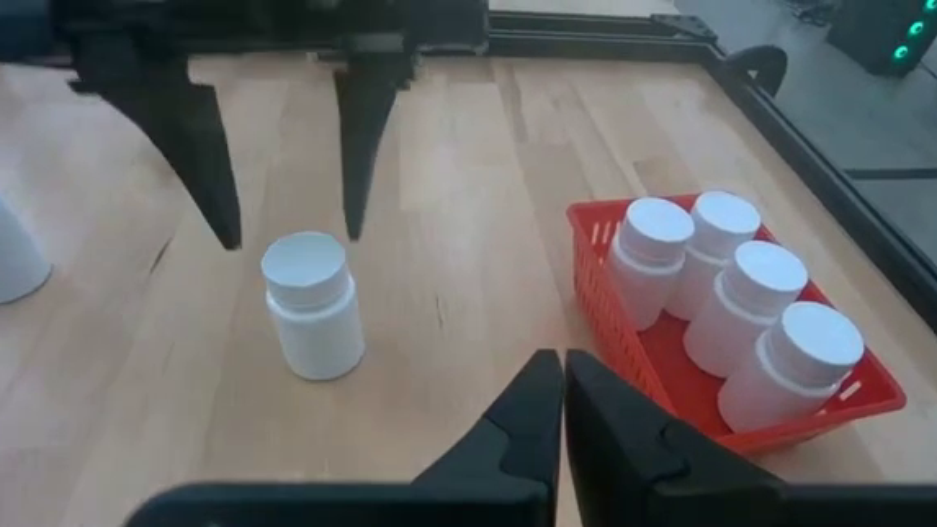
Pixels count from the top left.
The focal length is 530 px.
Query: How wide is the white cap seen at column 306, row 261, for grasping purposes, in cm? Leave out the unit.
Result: 3.4
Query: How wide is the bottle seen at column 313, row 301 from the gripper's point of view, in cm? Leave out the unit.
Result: 3.8
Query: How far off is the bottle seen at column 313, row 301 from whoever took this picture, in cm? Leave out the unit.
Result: 23.3
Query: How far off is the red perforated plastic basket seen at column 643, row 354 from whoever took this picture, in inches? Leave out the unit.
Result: 9.4
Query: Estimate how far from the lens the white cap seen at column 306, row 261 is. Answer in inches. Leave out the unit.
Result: 9.2
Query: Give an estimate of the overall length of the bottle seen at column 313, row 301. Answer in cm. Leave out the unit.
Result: 7.5
